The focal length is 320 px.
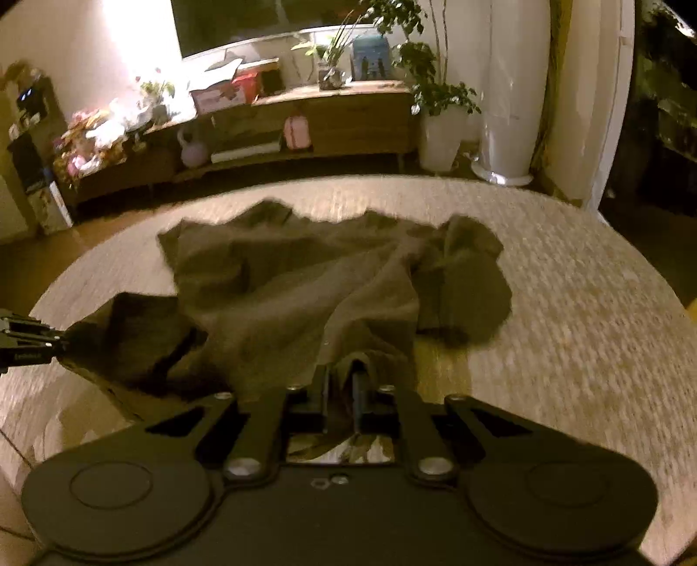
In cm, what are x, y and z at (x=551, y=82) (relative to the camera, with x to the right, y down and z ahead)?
(105.1, -111.5, 113.7)

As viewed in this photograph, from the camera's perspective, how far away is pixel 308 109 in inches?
53.40

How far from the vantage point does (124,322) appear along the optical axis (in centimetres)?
32.3

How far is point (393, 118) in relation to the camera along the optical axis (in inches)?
54.31

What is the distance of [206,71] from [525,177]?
1.85m

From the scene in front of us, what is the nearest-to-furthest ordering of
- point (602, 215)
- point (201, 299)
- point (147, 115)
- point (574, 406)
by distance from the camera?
1. point (574, 406)
2. point (201, 299)
3. point (602, 215)
4. point (147, 115)

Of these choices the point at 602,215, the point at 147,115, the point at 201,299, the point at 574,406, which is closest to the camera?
the point at 574,406

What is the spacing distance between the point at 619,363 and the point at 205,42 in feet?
7.21

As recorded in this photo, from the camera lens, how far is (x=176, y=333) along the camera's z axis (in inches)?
13.09

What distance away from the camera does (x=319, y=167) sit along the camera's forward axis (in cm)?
171.7

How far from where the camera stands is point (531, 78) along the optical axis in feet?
3.48

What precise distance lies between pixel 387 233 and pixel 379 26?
1427mm

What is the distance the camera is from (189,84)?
1.31 m

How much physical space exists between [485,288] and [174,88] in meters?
2.00

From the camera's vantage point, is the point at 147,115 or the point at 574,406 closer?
the point at 574,406

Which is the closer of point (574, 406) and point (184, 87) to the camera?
point (574, 406)

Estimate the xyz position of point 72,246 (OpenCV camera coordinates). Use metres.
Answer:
(-1.815, -0.354, 1.549)

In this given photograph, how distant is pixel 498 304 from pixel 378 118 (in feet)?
4.34

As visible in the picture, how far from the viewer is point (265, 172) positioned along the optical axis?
69.05 inches

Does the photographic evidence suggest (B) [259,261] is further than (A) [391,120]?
No

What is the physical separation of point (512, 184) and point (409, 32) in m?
0.96

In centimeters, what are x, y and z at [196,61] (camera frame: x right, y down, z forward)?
(-87.8, -138.6, 135.7)

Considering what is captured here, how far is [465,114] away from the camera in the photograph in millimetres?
1327
